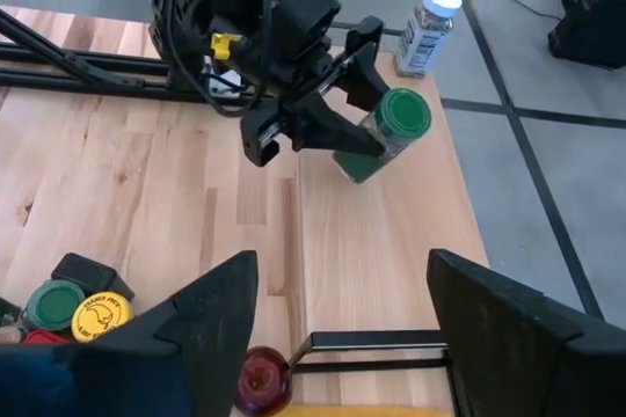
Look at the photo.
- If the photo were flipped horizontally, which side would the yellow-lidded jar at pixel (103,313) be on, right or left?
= right
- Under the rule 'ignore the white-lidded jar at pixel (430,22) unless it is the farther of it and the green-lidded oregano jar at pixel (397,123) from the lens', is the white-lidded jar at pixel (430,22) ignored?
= no
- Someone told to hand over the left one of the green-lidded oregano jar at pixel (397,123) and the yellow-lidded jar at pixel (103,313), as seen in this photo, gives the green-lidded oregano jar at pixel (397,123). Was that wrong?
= yes
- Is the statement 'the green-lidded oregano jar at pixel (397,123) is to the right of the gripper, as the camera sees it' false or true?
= true
